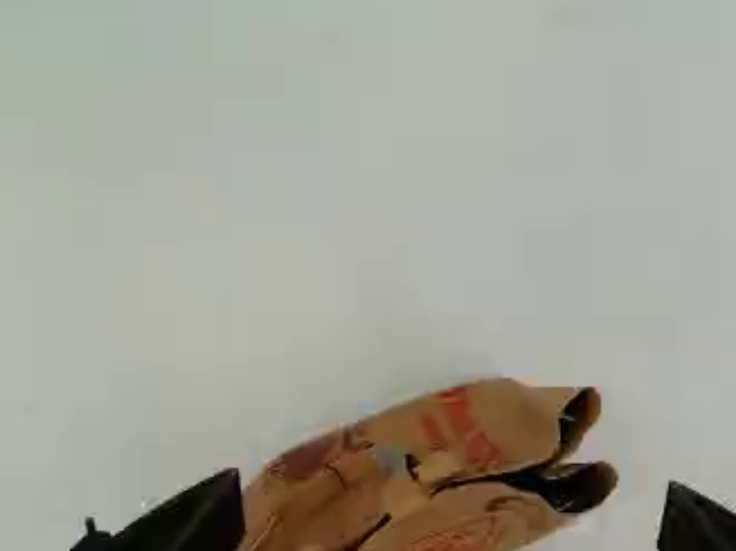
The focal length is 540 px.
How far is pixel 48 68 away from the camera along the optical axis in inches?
31.57

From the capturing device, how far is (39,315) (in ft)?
2.38

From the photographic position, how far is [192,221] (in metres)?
0.72

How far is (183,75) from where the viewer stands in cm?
77.2

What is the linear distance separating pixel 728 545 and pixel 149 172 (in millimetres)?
749

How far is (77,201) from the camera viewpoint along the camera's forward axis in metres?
0.75

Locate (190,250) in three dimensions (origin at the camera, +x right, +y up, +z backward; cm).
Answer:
(-21.5, 2.5, -71.6)

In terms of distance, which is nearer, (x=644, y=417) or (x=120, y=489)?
(x=644, y=417)

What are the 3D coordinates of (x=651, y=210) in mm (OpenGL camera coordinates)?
(346, 82, -640)

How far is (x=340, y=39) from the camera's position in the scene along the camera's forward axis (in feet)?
2.47

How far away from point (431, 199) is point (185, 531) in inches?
22.81

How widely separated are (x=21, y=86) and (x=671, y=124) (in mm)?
822

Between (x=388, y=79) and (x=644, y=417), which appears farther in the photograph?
(x=388, y=79)

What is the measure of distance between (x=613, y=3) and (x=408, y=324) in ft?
1.59

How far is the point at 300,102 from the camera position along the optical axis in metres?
0.74

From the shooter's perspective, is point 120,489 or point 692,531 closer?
point 692,531

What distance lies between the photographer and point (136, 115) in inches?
30.26
